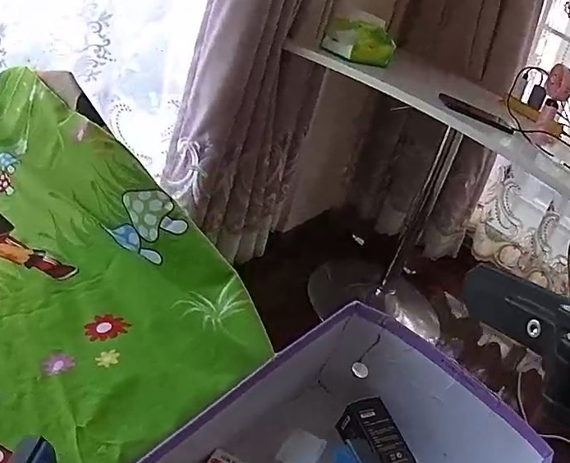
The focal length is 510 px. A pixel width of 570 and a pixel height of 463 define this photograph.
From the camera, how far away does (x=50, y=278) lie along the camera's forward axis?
0.394 meters

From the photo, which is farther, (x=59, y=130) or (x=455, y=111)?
(x=455, y=111)

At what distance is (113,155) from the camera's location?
461mm

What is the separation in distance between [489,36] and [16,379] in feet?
4.965

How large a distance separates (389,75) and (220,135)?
381mm

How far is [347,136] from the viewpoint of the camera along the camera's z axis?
1.611 m

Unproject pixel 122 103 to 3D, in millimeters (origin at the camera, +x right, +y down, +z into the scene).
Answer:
(-336, -285, 1029)

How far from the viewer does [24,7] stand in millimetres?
708

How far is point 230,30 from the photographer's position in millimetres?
947

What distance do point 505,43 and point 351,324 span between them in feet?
4.145

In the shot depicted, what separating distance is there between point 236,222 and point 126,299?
0.859m

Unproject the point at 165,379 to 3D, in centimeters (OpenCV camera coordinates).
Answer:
(-8.3, 10.4, 34.0)

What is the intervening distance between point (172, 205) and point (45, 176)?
0.146 m

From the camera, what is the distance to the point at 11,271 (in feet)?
1.278

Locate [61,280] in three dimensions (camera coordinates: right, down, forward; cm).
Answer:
(-18.7, 3.8, 39.6)

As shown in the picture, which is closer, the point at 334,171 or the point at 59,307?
the point at 59,307

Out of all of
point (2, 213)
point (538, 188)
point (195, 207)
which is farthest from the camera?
point (538, 188)

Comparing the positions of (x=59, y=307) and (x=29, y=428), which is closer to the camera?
(x=29, y=428)

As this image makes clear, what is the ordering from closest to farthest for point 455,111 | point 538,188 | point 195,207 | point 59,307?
point 59,307 → point 455,111 → point 195,207 → point 538,188

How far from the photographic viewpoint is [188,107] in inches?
42.37

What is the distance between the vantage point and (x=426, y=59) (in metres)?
1.489

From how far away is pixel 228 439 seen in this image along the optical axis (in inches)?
15.10

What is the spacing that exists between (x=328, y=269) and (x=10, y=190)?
3.928 feet
